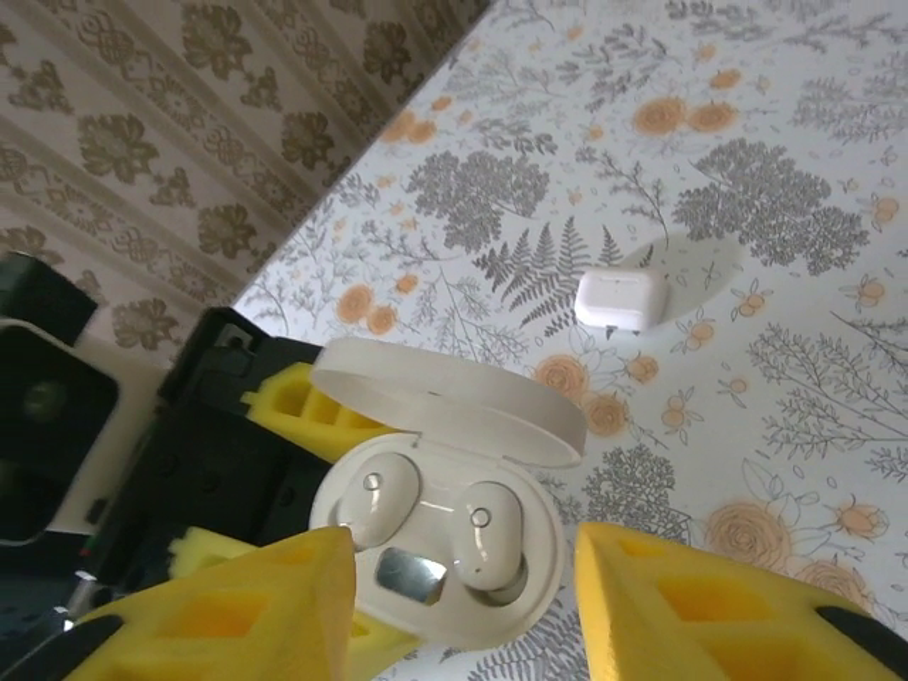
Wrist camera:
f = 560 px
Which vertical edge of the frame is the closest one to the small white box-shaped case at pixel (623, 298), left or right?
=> Right.
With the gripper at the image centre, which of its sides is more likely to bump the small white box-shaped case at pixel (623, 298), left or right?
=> Right.
